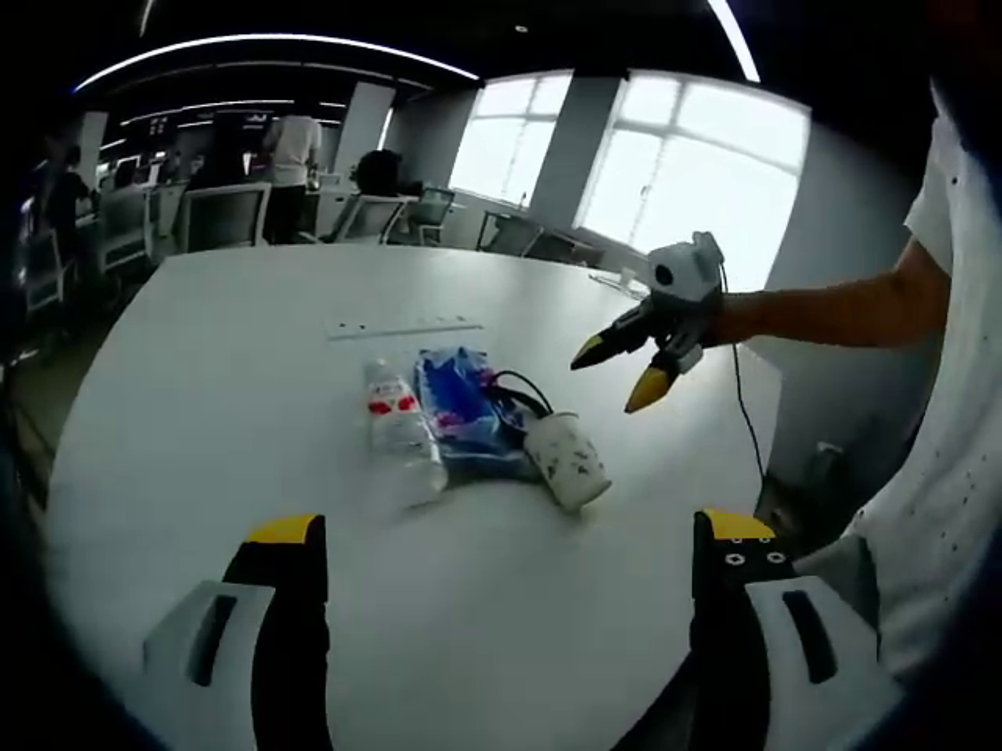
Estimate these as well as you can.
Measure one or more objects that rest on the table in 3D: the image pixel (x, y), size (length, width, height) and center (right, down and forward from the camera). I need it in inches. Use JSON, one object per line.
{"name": "clear plastic bottle", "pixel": [412, 470], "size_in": [6.1, 1.9, 2.2], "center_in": [-4.2, 2.0, 11.9]}

